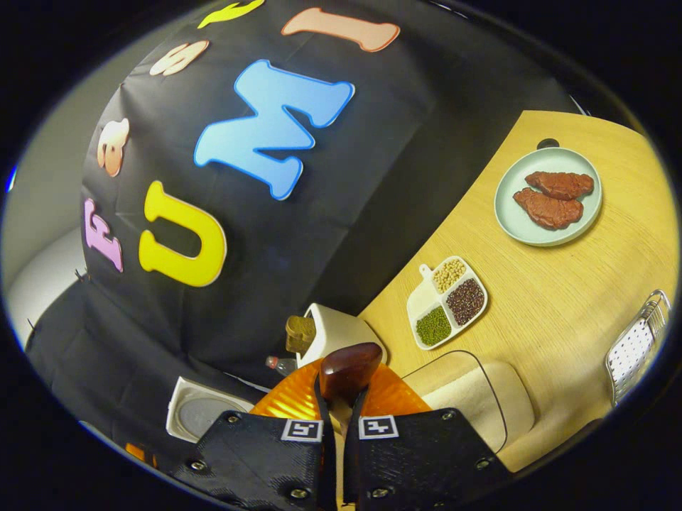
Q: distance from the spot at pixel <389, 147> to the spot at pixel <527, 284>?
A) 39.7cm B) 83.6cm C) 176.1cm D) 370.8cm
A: A) 39.7cm
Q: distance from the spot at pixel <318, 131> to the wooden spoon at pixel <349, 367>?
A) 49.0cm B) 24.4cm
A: A) 49.0cm
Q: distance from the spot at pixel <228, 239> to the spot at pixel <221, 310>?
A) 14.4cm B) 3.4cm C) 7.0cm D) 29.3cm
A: D) 29.3cm
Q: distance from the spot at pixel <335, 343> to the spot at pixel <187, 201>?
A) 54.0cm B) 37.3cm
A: A) 54.0cm
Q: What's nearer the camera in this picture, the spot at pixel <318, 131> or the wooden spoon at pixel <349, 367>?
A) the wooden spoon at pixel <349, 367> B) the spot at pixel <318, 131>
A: A) the wooden spoon at pixel <349, 367>
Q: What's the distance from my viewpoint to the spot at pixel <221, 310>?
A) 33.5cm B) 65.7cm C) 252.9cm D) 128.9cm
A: B) 65.7cm
